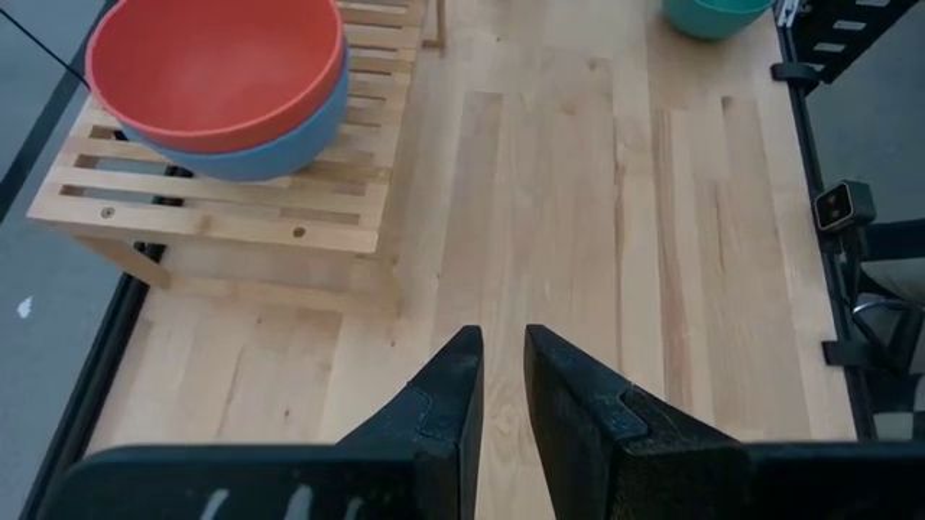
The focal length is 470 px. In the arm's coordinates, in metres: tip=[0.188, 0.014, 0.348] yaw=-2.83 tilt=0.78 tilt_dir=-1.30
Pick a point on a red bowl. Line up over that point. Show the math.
Red bowl: pixel (217, 65)
Spot straight below the gripper: (465, 445)
Offset right in the picture: about -0.180 m
Offset up in the picture: about 0.238 m
Picture right, in the arm's axes = (cos(yaw), sin(yaw)) = (cos(-2.83), sin(-2.83)) = (-0.952, -0.307)
Picture up, in the arm's axes = (-sin(yaw), cos(yaw)) = (0.307, -0.952)
Move = offset right * picture right + offset up * picture up = -0.180 * (-0.952, -0.307) + 0.238 * (0.307, -0.952) = (0.244, -0.171) m
Target = tip + move = (0.188, 0.014) + (0.244, -0.171) = (0.432, -0.157) m
Distance to move = sqrt(0.244^2 + (-0.171)^2) = 0.298 m
Already lined up (within 0.02 m)? 0.298 >= 0.02, so no
